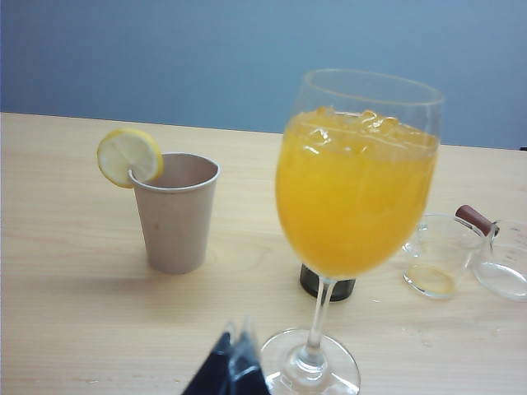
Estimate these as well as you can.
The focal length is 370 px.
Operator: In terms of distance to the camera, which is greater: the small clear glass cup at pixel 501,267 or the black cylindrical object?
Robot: small clear glass cup
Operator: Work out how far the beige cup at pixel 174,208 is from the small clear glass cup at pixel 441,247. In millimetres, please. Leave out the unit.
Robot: 302
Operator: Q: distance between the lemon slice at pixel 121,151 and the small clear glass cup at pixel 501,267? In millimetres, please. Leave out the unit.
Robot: 400
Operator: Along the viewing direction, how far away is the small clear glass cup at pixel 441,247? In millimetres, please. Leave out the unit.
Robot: 425
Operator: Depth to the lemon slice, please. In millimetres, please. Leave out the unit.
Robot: 312
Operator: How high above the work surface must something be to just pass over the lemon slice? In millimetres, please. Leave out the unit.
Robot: 120
